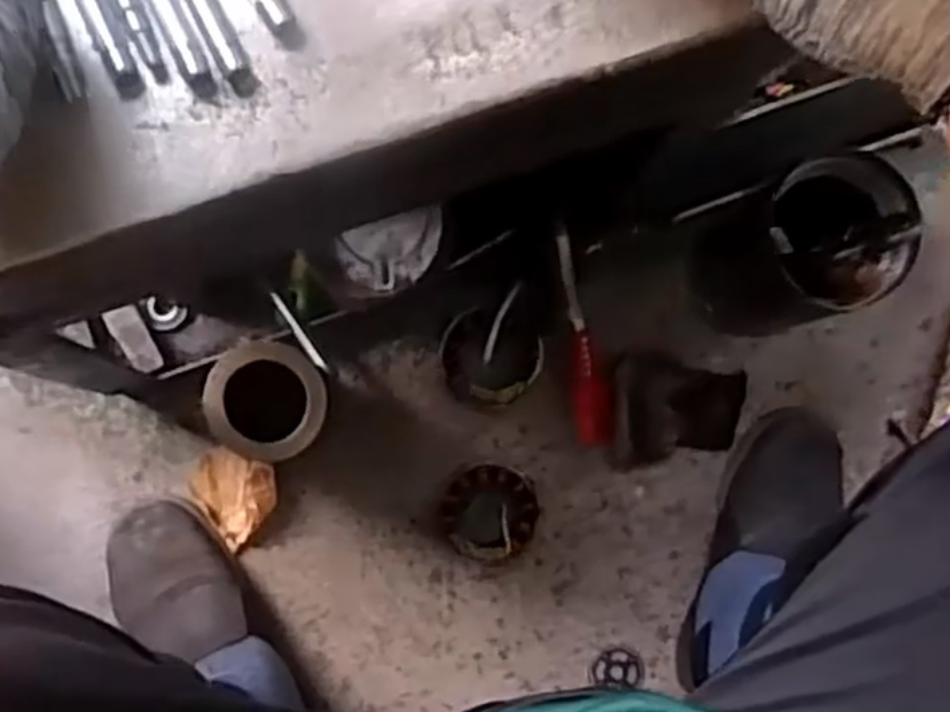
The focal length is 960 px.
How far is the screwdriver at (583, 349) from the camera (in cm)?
83.7
